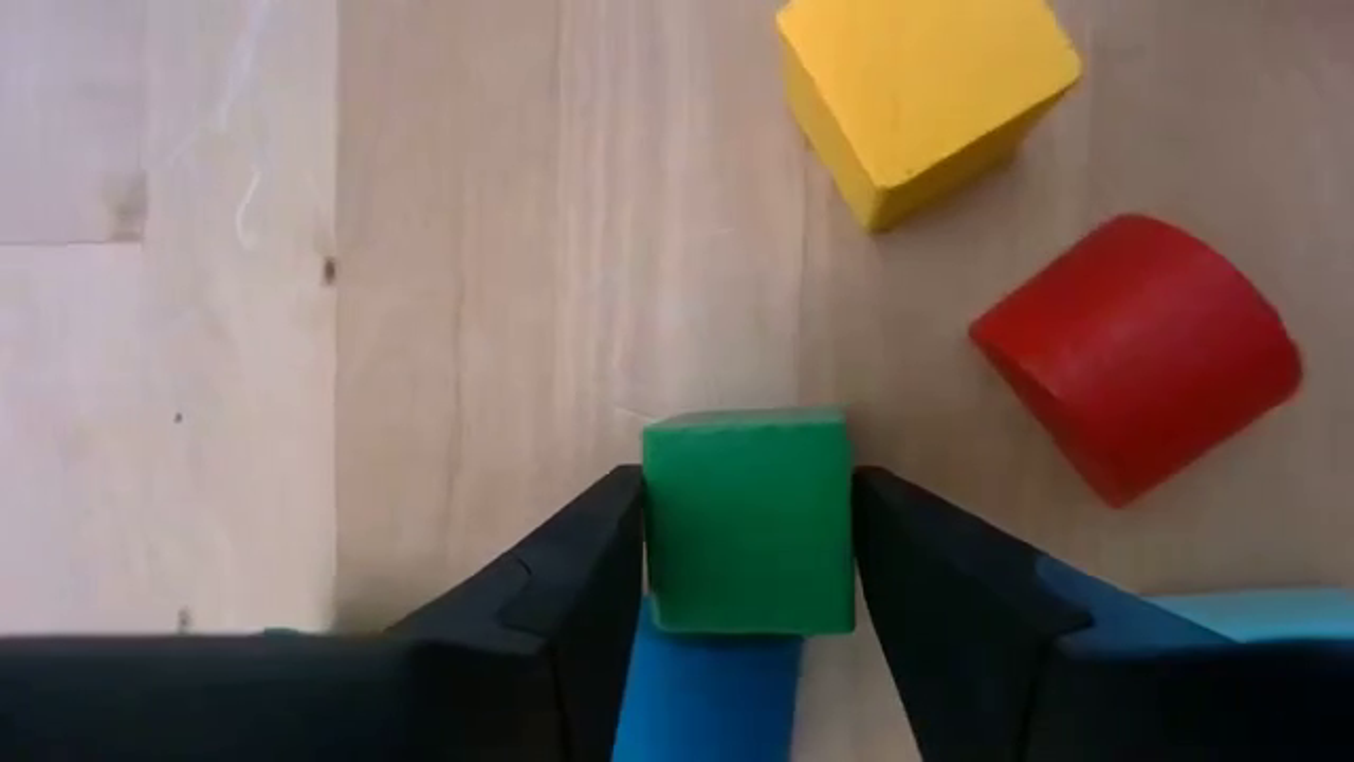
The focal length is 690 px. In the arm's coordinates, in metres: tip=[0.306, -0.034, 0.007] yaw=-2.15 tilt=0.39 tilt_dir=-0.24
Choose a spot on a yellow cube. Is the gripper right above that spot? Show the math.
Yellow cube: pixel (923, 77)
Spot straight below the gripper: (746, 507)
Gap right in the picture ≈ 0.025 m
Gap up in the picture ≈ 0.059 m
Picture right, in the arm's axes = (cos(yaw), sin(yaw)) = (cos(-2.15), sin(-2.15)) = (-0.547, -0.837)
Picture up, in the arm's axes = (-sin(yaw), cos(yaw)) = (0.837, -0.547)
Move = gap right × picture right + gap up × picture up = 0.025 × (-0.547, -0.837) + 0.059 × (0.837, -0.547) = (0.036, -0.053) m
New position = tip + move = (0.306, -0.034) + (0.036, -0.053) = (0.342, -0.087) m
Length of the move = √(0.036² + (-0.053)²) = 0.064 m
Lined up (within 0.02 m)? 0.064 ≥ 0.02, so no
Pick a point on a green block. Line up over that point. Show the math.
Green block: pixel (745, 466)
Spot straight below the gripper: (746, 507)
Gap right in the picture ≈ 0.000 m
Gap up in the picture ≈ 0.009 m
Picture right, in the arm's axes = (cos(yaw), sin(yaw)) = (cos(-2.15), sin(-2.15)) = (-0.547, -0.837)
Picture up, in the arm's axes = (-sin(yaw), cos(yaw)) = (0.837, -0.547)
Move = gap right × picture right + gap up × picture up = 0.000 × (-0.547, -0.837) + 0.009 × (0.837, -0.547) = (0.008, -0.005) m
New position = tip + move = (0.306, -0.034) + (0.008, -0.005) = (0.314, -0.039) m
Length of the move = √(0.008² + (-0.005)²) = 0.009 m
Lined up before moving (within 0.02 m)? 0.009 < 0.02, so yes
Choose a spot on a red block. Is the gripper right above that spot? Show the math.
Red block: pixel (1139, 348)
Spot straight below the gripper: (746, 507)
Gap right in the picture ≈ 0.056 m
Gap up in the picture ≈ 0.024 m
Picture right, in the arm's axes = (cos(yaw), sin(yaw)) = (cos(-2.15), sin(-2.15)) = (-0.547, -0.837)
Picture up, in the arm's axes = (-sin(yaw), cos(yaw)) = (0.837, -0.547)
Move = gap right × picture right + gap up × picture up = 0.056 × (-0.547, -0.837) + 0.024 × (0.837, -0.547) = (-0.011, -0.060) m
New position = tip + move = (0.306, -0.034) + (-0.011, -0.060) = (0.295, -0.094) m
Length of the move = √((-0.011)² + (-0.060)²) = 0.061 m
Lined up (within 0.02 m)? 0.061 ≥ 0.02, so no
